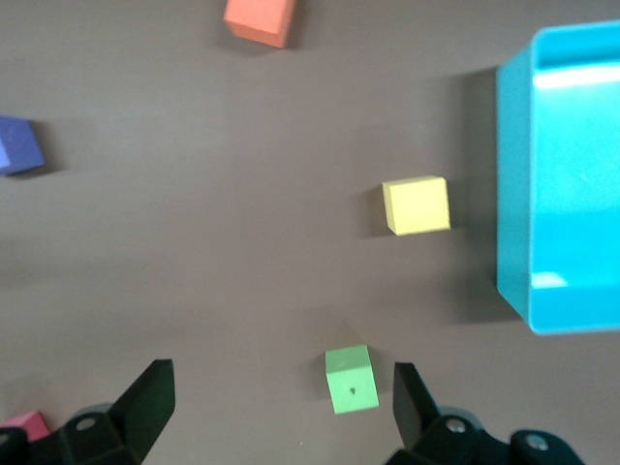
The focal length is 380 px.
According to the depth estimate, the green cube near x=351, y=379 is 489 mm from the camera.
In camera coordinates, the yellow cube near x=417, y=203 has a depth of 437 mm.
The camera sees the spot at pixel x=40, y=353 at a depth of 559 mm.
